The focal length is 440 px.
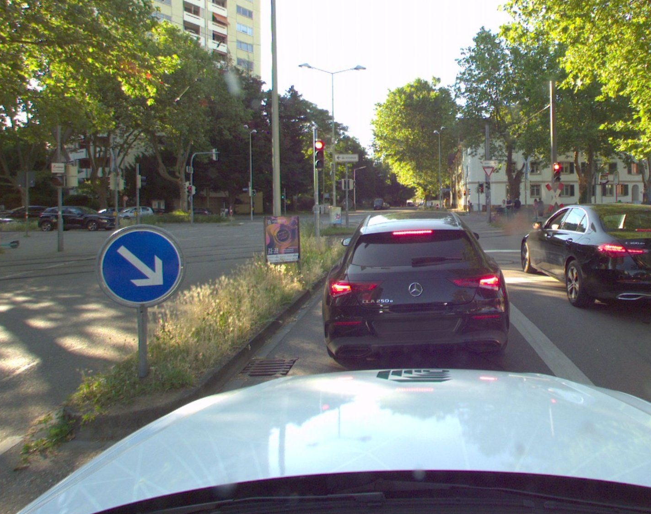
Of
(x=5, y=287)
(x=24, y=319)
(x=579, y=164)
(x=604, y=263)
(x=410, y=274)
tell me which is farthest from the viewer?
(x=579, y=164)

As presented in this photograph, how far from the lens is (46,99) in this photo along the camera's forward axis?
19822mm

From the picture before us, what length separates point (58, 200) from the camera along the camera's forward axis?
78268 millimetres

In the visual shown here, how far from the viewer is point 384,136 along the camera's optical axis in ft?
206

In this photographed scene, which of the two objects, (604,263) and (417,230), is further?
(604,263)

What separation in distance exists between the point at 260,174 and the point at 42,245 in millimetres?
37161

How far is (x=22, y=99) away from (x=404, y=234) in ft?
66.0

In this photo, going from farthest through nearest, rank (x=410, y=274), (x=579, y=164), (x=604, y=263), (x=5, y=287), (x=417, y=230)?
(x=579, y=164) > (x=5, y=287) > (x=604, y=263) > (x=417, y=230) > (x=410, y=274)

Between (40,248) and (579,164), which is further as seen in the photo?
(579,164)

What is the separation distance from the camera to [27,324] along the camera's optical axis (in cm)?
721

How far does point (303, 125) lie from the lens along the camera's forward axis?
61.6 meters

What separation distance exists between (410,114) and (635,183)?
3268 centimetres

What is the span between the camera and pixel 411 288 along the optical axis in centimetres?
363

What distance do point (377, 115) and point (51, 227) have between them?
44.1 m

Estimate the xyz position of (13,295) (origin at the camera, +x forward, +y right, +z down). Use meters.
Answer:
(9.59, -5.58, 0.62)

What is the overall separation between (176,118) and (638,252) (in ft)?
126

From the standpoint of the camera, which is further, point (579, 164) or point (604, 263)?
point (579, 164)

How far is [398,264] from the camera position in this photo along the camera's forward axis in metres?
3.81

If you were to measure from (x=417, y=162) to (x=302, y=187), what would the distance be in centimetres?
1697

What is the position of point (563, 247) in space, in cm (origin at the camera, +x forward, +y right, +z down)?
(615, 358, -10)

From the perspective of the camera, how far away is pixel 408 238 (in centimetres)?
413

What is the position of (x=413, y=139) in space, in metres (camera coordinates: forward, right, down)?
(58.90, 12.45, -16.02)

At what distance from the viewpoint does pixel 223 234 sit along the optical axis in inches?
944
